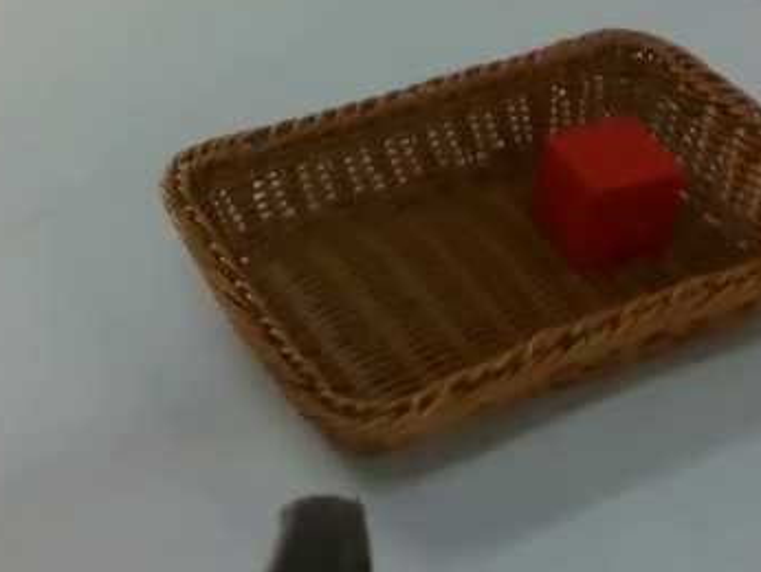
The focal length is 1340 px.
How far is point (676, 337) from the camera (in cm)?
62.9
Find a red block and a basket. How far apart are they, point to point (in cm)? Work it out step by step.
Red block: pixel (605, 185), depth ≈ 62.0 cm
Basket: pixel (361, 236), depth ≈ 67.7 cm
Gap in the image plane ≈ 11.2 cm
Depth gap = 67.7 - 62.0 = 5.7 cm
Straight-line distance = √(gap in the image plane² + depth gap²) = √(11.2² + 5.7²) = 12.6 cm
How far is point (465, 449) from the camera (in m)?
0.59
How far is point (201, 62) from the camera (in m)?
0.82
